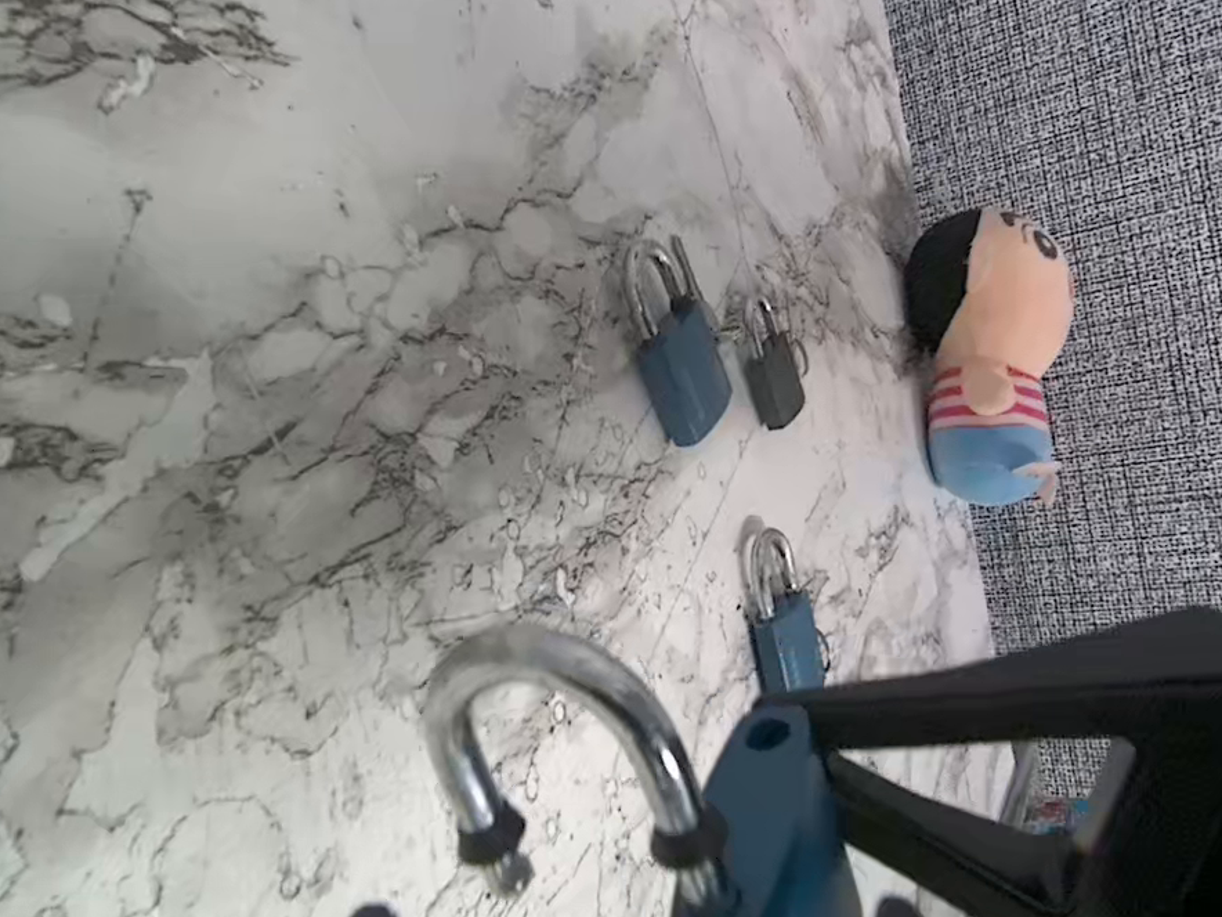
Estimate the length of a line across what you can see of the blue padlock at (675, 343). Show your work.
True size ≈ 6.5 cm
Edge pixels: (650, 241), (699, 440)
Apparent size = √((699 − 650)² + (440 − 241)²) = 205 px
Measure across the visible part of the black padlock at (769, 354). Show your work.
True size ≈ 5.3 cm
Edge pixels: (760, 296), (782, 427)
Apparent size = √((782 − 760)² + (427 − 296)²) = 133 px
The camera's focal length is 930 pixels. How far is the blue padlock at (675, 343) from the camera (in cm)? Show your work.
Distance = focal length × true size ÷ apparent size = 930 × 6.5 ÷ 205 = 29.5 cm
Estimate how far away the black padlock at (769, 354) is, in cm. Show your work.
Distance = focal length × true size ÷ apparent size = 930 × 5.3 ÷ 133 = 37.1 cm
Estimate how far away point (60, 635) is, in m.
0.145
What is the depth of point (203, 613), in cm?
16.5
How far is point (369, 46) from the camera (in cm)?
22.0
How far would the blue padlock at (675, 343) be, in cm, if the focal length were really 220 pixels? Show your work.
Distance = focal length × true size ÷ apparent size = 220 × 6.5 ÷ 205 = 7.0 cm
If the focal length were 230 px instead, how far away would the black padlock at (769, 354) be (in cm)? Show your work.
Distance = focal length × true size ÷ apparent size = 230 × 5.3 ÷ 133 = 9.2 cm
